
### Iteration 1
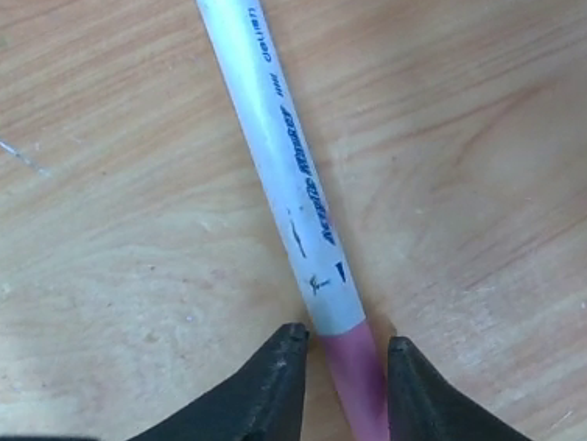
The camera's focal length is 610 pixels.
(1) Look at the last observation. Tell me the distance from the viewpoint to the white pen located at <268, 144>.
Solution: Maybe 0.141 m.

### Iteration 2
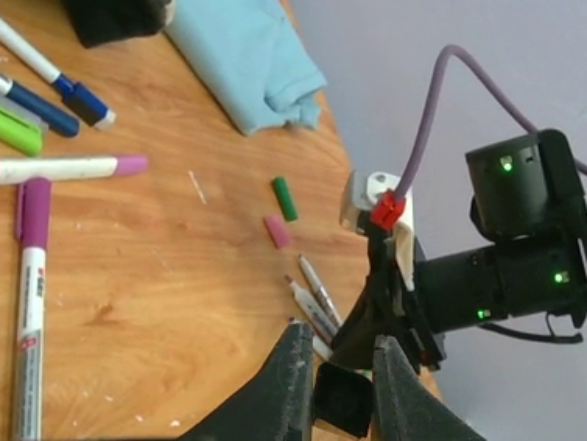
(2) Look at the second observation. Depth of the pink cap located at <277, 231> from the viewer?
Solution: 0.531 m, roughly.
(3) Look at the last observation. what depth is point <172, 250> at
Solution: Looks like 0.403 m.
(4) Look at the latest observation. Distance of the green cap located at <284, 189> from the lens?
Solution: 0.574 m from the camera.
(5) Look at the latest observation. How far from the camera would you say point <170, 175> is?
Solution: I'd say 0.440 m.
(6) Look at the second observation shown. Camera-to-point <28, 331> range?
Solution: 0.274 m from the camera.
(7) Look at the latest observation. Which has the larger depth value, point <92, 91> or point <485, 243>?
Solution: Point <485, 243> lies farther out.
